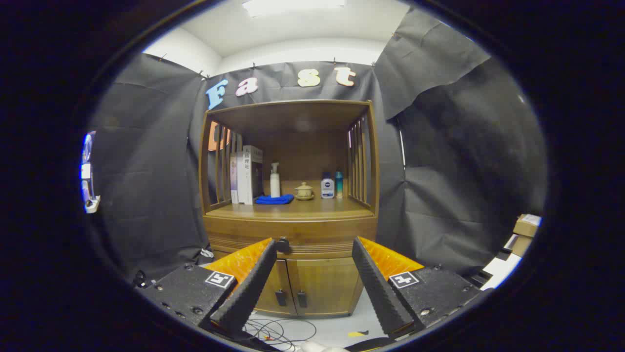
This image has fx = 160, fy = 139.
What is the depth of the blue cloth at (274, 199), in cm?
67.0
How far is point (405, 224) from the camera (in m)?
0.854
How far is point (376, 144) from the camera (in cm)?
40.1
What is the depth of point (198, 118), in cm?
102.7
